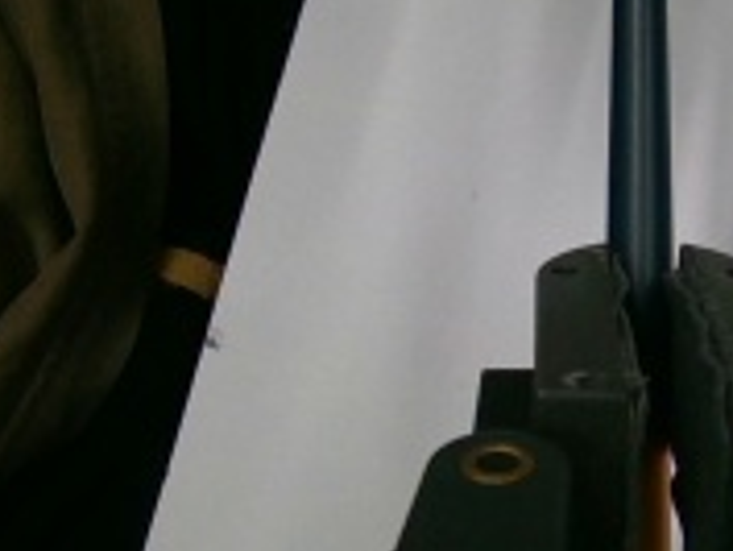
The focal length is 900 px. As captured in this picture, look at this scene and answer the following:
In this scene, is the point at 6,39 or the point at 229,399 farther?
the point at 6,39

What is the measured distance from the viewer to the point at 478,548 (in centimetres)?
6.3

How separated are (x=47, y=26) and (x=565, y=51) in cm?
17.7

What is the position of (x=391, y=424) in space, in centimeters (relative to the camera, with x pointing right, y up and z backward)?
(0.5, -2.8, -17.4)

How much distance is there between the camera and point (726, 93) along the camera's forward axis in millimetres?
173

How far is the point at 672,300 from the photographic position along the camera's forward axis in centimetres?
9.5

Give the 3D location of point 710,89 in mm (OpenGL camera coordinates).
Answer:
(70, 38, -174)

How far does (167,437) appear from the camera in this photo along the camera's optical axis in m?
0.296

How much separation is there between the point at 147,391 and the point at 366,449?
14.0 cm

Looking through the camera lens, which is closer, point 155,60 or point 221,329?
point 221,329

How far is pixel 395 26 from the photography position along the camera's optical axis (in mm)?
191

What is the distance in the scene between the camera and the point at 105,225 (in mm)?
288

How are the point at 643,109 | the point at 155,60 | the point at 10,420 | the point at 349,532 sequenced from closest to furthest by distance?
the point at 643,109
the point at 349,532
the point at 10,420
the point at 155,60

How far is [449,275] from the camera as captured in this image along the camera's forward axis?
0.177 m

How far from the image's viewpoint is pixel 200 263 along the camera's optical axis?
0.300m

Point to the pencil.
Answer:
(639,22)

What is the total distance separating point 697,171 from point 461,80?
2.05 inches
